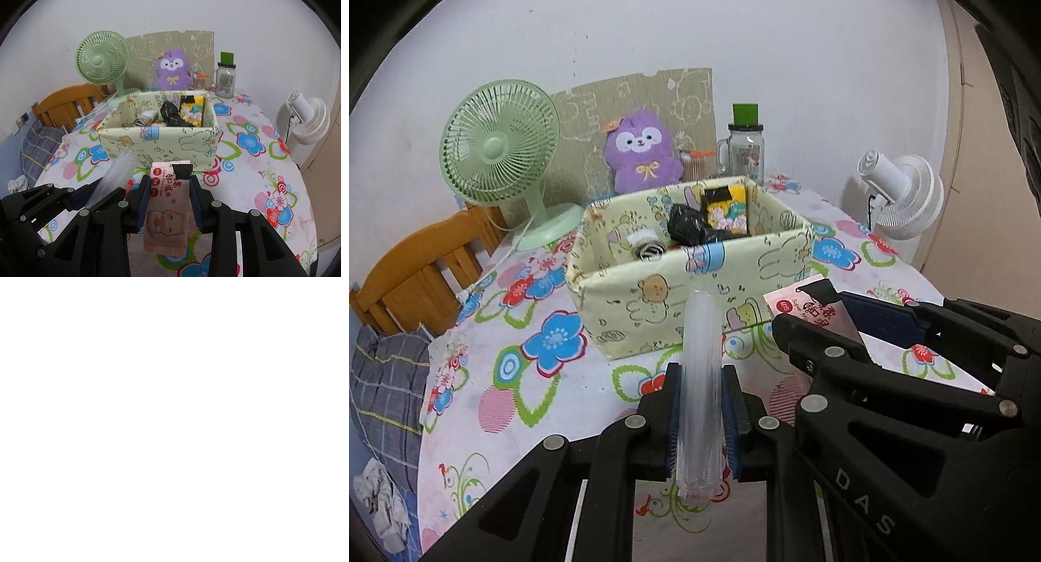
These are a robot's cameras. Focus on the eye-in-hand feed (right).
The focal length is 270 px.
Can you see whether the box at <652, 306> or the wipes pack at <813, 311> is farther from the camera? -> The box.
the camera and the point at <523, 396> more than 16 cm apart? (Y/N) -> Y.
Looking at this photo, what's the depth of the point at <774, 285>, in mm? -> 217 mm.
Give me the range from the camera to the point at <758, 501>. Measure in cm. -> 14.1 cm.
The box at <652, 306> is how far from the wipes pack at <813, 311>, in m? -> 0.113 m.
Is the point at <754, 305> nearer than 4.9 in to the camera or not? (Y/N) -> N.
